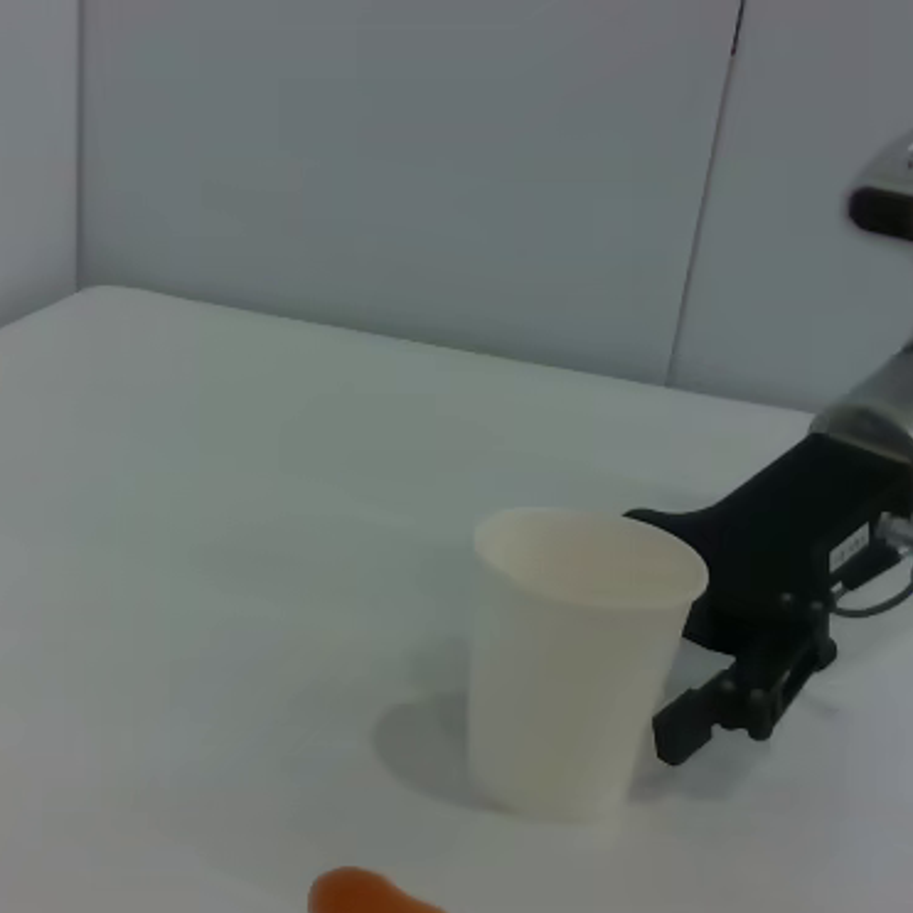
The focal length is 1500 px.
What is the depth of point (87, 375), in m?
0.79
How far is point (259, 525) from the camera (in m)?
0.64
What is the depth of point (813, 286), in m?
0.86
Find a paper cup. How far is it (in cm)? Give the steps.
Pixel: (545, 751)
Opposite edges: (581, 817), (593, 514)
Size in the image = √((593 − 581)² + (817 − 514)²) = 303 px
Real size ≈ 9.5 cm
Depth = focal length × real size ÷ size in the image = 1500 × 9.5 ÷ 303 = 47.0 cm
